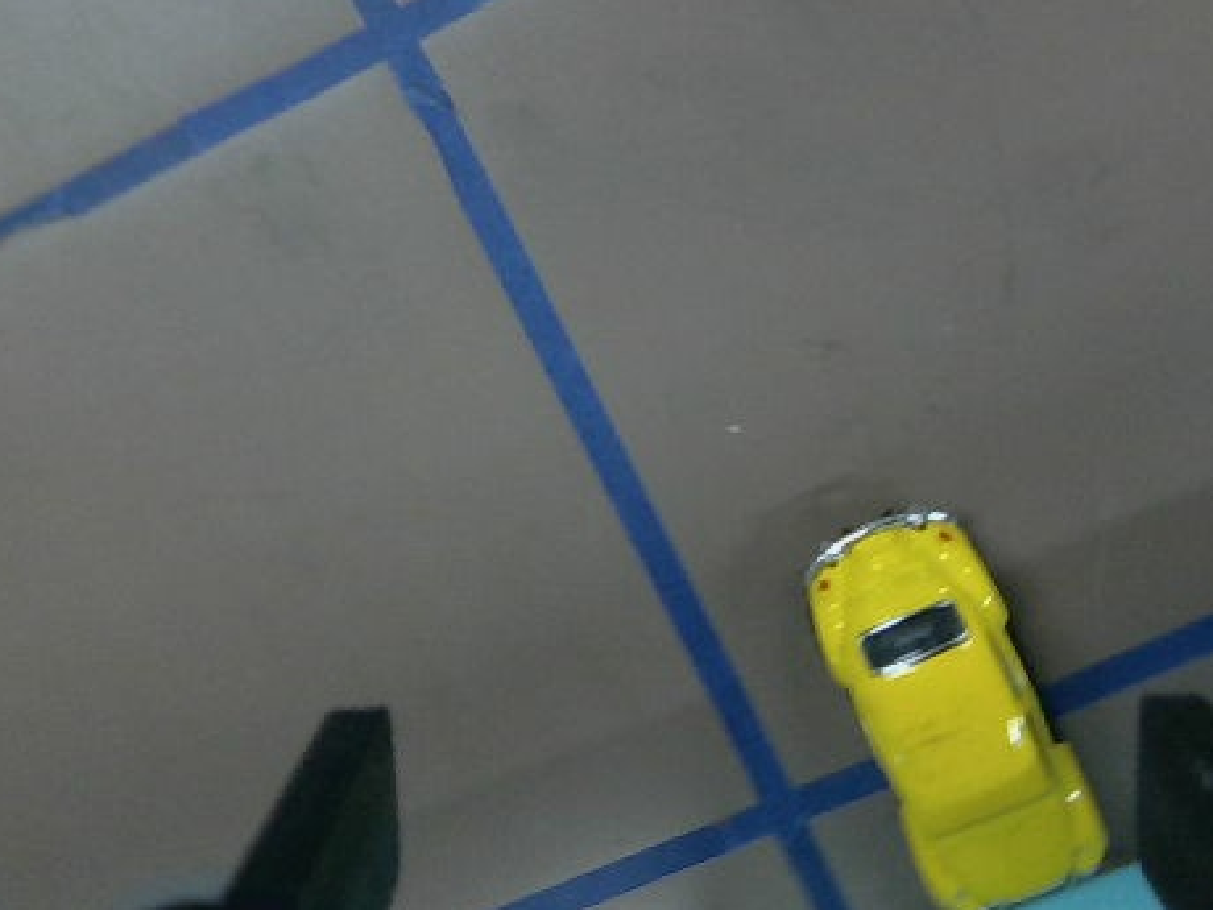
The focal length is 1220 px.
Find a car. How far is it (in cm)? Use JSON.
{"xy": [905, 602], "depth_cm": 30.3}
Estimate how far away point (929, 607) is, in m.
0.300
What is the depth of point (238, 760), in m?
0.351
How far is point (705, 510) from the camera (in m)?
0.330
